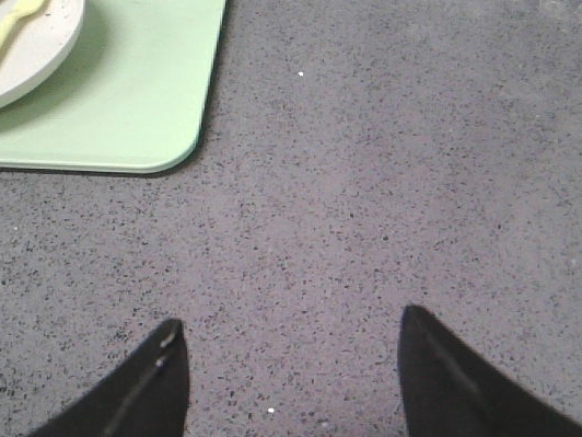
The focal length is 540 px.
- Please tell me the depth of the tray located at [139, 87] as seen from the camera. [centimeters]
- 41.6 cm.
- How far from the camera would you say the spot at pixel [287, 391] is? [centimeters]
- 28.4 cm.
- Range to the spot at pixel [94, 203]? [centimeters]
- 35.4 cm.
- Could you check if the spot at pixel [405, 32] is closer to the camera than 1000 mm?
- Yep.
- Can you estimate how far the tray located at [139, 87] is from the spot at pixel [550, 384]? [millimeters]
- 341 mm.
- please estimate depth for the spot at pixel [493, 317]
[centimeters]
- 31.0 cm.
